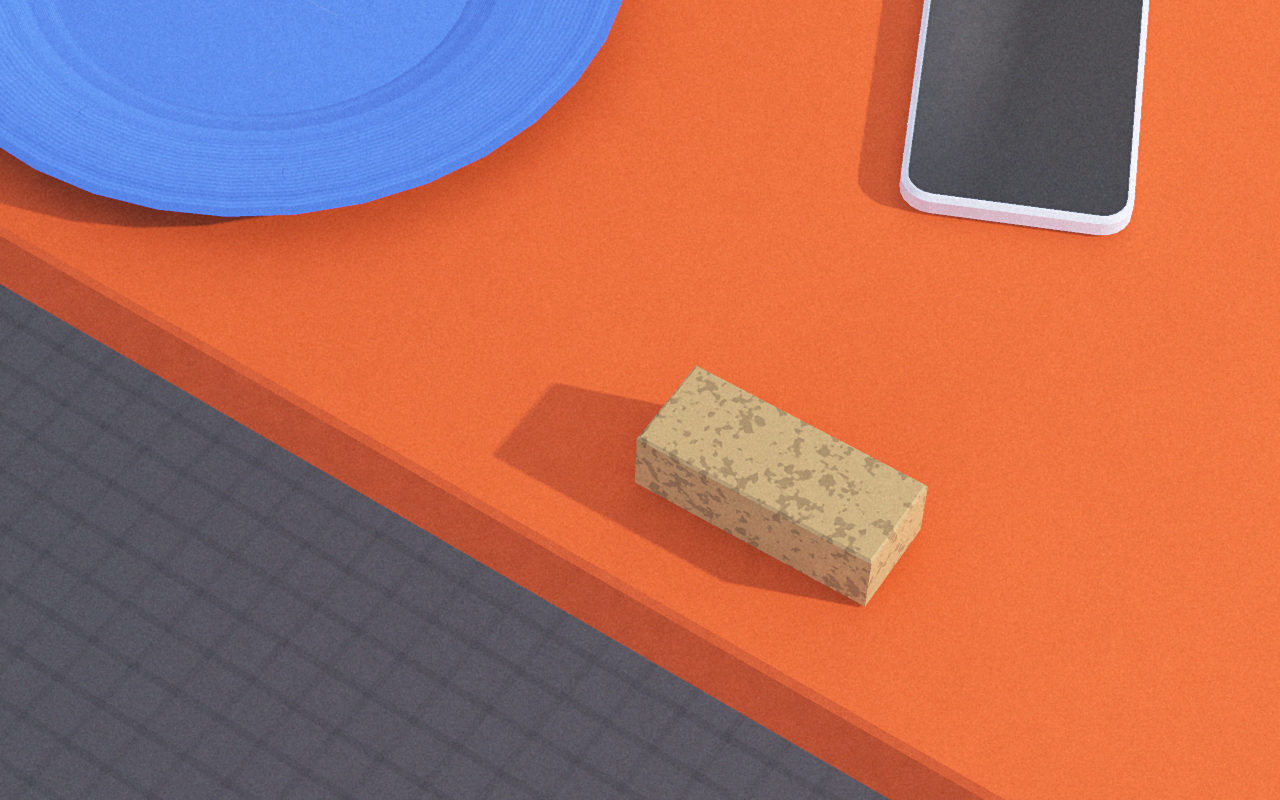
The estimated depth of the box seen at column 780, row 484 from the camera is 33.4 in.
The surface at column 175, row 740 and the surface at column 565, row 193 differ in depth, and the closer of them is the surface at column 565, row 193.
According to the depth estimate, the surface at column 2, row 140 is 36.4 in from the camera.
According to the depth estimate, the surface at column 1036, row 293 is 36.2 in from the camera.
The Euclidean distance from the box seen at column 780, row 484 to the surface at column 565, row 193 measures 5.4 in.
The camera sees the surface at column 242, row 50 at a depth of 37.9 in.
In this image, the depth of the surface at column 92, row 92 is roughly 37.2 in.
